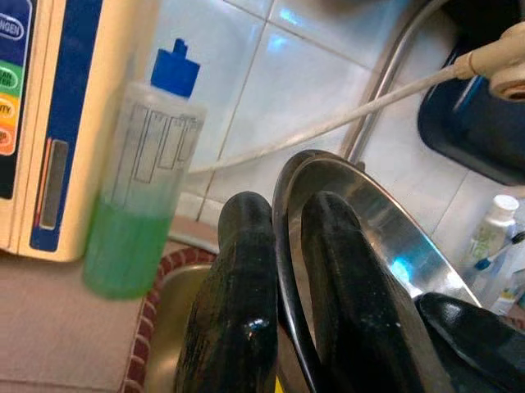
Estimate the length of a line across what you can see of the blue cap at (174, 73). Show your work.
Physical size ~ 3.6 cm
Edge pixels: (169, 91), (184, 42)
Size in pixels = sqrt((184 - 169)**2 + (91 - 42)**2) = 51 px
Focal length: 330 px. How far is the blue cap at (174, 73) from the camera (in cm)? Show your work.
Depth = focal length * physical size / size in pixels = 330 * 3.6 / 51 = 23.3 cm
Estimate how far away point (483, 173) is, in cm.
53.5
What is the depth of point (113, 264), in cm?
25.5
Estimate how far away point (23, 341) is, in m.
0.208
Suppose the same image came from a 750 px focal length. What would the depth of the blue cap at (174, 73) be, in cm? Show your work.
Depth = focal length * physical size / size in pixels = 750 * 3.6 / 51 = 52.9 cm
